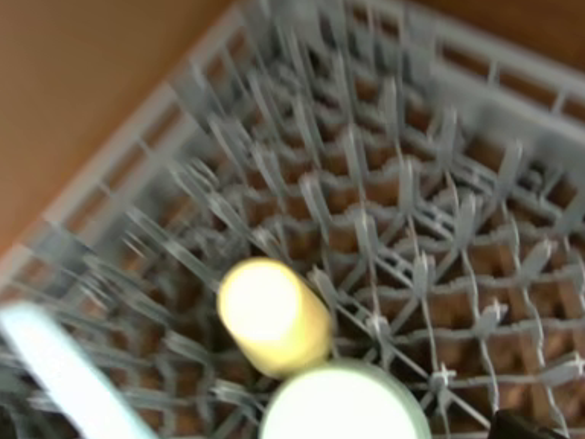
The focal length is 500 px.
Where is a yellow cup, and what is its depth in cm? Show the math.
Location: (274, 314)
Edge pixels: (239, 343), (309, 290)
Span in the image = √((309 - 239)² + (343 - 290)²) = 88 px
True span ≈ 5.9 cm
Depth = focal length × true span / span in the image = 500 × 5.9 / 88 = 33.5 cm
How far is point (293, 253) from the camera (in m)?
0.450
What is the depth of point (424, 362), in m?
0.387
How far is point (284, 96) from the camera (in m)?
0.493
